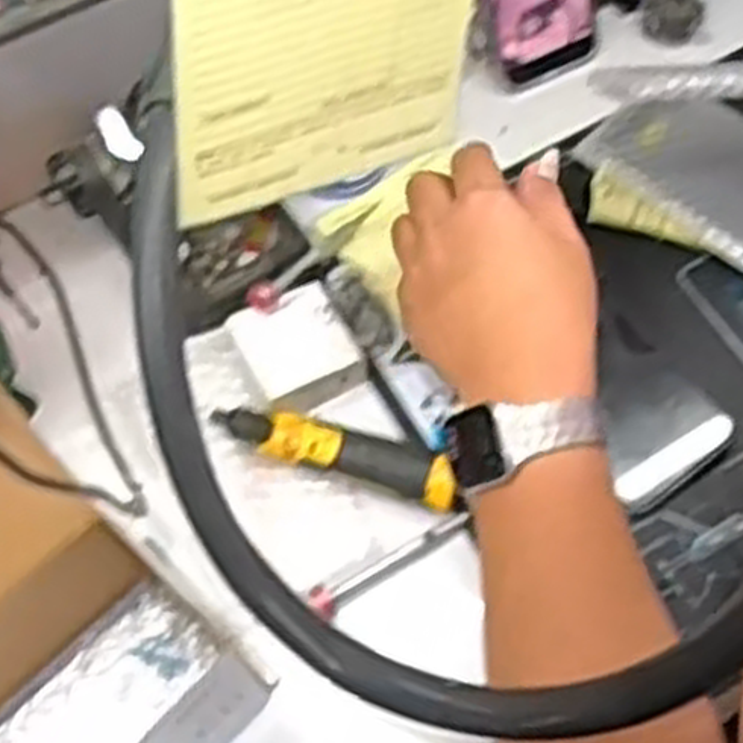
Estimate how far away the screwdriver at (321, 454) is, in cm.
67.4
